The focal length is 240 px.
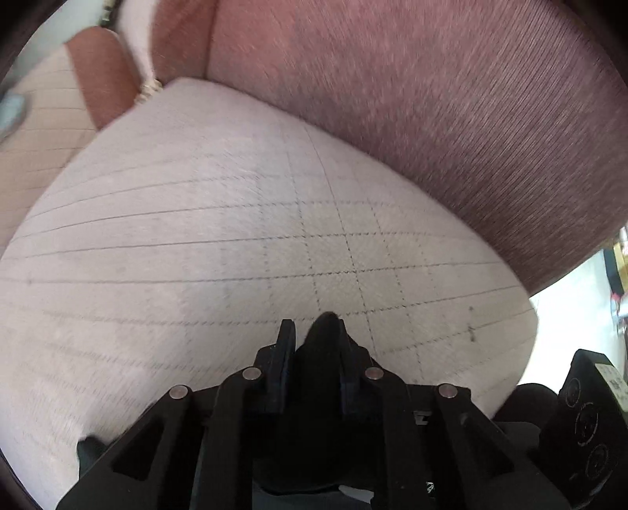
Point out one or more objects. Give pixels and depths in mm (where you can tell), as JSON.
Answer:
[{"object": "pants", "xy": [324, 345]}, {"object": "dark red sofa backrest", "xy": [451, 98], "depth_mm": 179}]

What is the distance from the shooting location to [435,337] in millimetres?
173

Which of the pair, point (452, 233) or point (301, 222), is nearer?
point (301, 222)

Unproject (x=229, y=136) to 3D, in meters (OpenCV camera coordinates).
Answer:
(-0.092, -0.140, 0.229)

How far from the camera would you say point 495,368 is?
0.559 ft

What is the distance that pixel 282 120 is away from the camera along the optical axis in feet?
0.836

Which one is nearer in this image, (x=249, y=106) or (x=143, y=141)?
(x=143, y=141)

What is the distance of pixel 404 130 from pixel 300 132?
4.84 inches

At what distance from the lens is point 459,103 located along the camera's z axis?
178 mm

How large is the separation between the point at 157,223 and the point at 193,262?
5.6 centimetres

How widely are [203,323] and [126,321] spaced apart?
6.7 cm

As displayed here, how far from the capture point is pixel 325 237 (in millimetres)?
193

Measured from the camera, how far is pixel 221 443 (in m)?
0.046

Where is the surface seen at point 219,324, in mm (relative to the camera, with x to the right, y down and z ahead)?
(-64, 42, 155)

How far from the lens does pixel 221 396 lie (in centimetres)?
6.4

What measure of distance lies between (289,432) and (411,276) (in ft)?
0.526

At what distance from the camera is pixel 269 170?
8.43 inches

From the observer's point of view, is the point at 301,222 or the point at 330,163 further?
the point at 330,163
